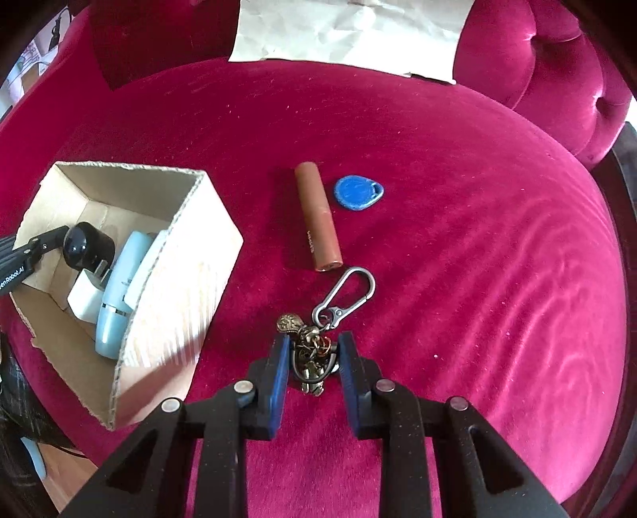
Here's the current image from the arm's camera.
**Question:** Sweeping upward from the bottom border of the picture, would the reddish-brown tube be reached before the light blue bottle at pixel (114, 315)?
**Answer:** no

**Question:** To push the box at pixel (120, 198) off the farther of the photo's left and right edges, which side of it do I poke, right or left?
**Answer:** left

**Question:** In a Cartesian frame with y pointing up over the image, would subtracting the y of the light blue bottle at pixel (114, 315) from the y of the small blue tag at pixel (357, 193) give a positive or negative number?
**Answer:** positive

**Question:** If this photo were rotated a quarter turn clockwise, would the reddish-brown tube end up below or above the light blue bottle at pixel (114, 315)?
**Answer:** below

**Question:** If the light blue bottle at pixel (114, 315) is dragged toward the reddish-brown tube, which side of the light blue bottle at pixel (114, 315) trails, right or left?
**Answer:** left

